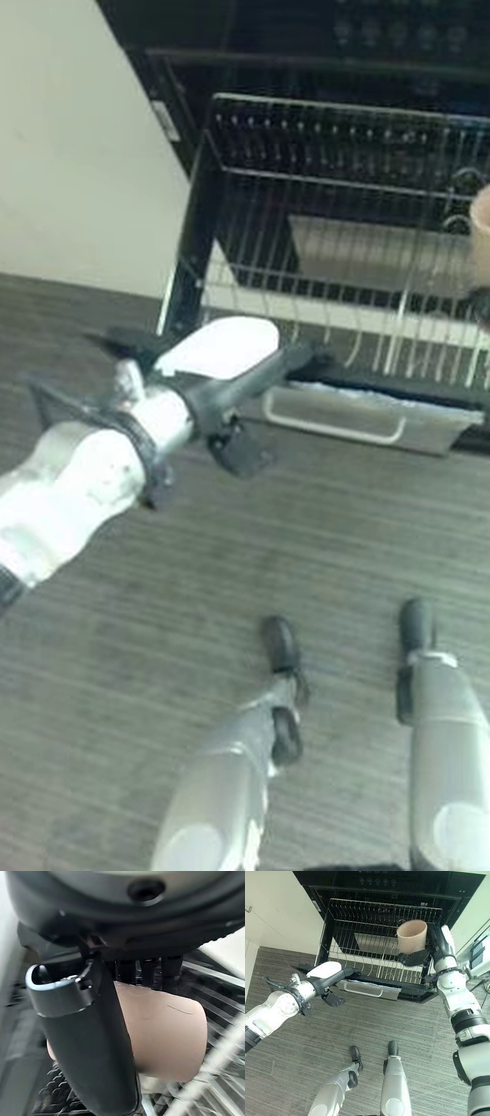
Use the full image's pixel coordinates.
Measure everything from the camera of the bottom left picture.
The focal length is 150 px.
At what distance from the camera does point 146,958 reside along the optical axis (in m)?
0.094

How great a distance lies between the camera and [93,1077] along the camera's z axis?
0.069 m

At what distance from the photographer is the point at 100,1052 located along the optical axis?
0.065 meters

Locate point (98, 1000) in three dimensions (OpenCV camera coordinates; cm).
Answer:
(-0.9, 0.3, 5.9)

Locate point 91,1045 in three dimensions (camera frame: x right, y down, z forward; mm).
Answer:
(-13, 21, 62)

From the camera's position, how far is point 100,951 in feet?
0.207

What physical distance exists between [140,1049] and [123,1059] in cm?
2.5

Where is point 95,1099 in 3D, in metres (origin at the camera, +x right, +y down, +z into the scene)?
(-0.013, 0.051, 0.073)

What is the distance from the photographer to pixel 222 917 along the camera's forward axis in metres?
0.050

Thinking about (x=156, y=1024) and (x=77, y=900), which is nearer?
(x=77, y=900)

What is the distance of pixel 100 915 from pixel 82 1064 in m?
0.058

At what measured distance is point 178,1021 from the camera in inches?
3.94

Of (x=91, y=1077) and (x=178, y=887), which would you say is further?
(x=91, y=1077)

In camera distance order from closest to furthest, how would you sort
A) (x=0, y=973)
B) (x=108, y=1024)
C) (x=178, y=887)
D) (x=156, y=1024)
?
(x=178, y=887), (x=108, y=1024), (x=156, y=1024), (x=0, y=973)

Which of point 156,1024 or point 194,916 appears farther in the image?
point 156,1024

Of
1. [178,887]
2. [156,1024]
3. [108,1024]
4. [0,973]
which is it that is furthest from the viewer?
[0,973]

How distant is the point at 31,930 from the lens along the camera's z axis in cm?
5.3

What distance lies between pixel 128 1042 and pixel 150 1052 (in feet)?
0.091

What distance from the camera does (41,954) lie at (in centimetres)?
5.7

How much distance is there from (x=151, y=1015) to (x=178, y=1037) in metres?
0.022

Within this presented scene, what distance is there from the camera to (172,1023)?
9.9 cm

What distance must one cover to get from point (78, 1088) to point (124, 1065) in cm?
2.3
